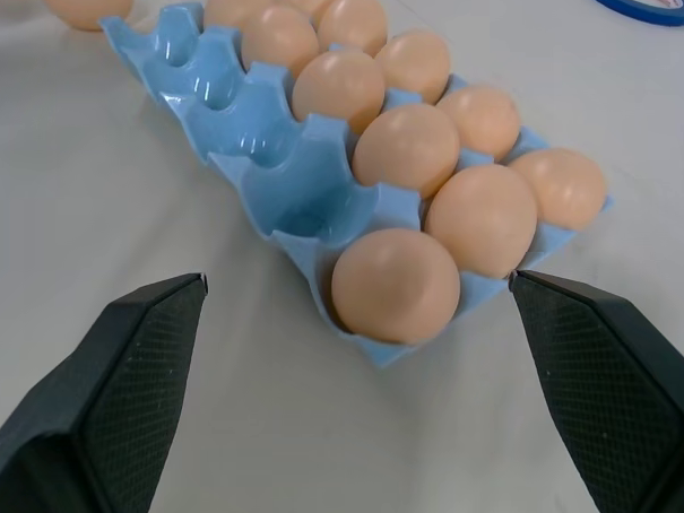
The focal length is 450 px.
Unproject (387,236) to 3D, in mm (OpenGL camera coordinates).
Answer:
(17, 7, -169)

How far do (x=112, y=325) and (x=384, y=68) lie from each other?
0.210 metres

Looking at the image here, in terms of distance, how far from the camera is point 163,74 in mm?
228

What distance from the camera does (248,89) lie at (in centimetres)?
20.8

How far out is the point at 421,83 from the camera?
0.772 ft

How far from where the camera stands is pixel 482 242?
0.590 feet

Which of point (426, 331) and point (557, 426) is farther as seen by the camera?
point (426, 331)

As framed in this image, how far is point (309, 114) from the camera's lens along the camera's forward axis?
19.9 cm

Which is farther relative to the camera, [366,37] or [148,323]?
[366,37]

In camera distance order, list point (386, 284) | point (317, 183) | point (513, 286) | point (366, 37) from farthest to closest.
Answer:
point (366, 37), point (317, 183), point (386, 284), point (513, 286)

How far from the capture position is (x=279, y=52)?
0.226 meters

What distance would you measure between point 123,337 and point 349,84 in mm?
177

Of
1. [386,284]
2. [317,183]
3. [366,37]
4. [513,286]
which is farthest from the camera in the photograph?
[366,37]

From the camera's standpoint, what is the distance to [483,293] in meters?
0.177

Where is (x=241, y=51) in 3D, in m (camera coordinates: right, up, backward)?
(-0.053, 0.109, -0.236)

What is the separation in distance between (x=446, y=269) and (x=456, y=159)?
0.066 metres

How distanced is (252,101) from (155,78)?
2.37 inches

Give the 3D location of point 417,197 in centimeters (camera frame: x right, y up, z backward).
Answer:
(3.3, 2.6, -19.5)

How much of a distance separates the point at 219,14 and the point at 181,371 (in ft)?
0.715

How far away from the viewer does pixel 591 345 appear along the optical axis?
0.242 ft

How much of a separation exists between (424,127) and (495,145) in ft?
0.144

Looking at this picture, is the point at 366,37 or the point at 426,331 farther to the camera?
the point at 366,37

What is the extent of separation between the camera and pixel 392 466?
0.148m
